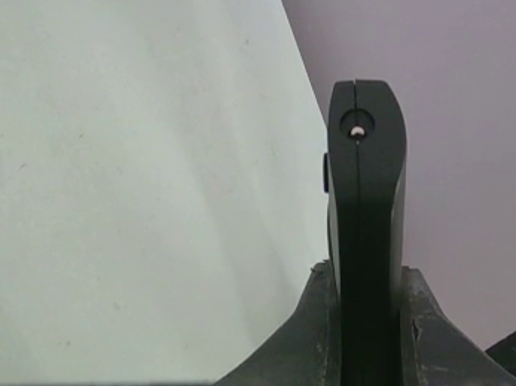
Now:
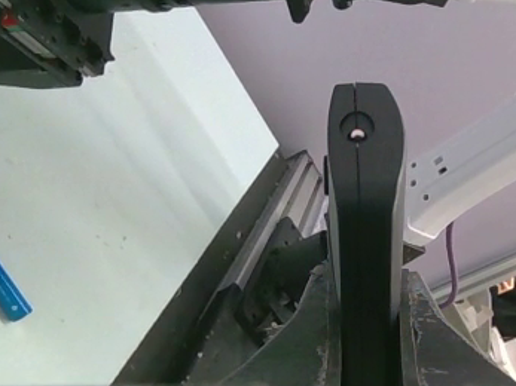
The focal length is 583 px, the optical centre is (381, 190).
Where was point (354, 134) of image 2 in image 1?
moved
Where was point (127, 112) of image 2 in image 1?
[236, 235]
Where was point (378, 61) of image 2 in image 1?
[487, 189]
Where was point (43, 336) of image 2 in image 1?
out of view
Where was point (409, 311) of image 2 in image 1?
on the gripper
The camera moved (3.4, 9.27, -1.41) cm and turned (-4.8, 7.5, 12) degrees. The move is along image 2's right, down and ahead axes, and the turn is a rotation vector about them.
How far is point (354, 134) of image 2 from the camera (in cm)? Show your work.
Match in image 1: it moved, so can't triangulate
Estimated depth ≈ 9.6 cm
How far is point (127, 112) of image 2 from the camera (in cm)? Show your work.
Match in image 1: (236, 235)
Lens distortion: small
Corrected for the turn = (236, 235) rotated by (4.8, -7.5, -12) degrees = (161, 226)
Disparity in y = 226 − 112 = 114 px
Pixels from centre = 226 − 190 = 36 px
Depth = (focal length × move down − pixels from centre × move ahead) ÷ disparity = (583 × 9.27 − 36 × (-1.41)) ÷ 114 = (5404.41 − (-50.76)) ÷ 114 = 5455.17 ÷ 114 = 47.9 cm
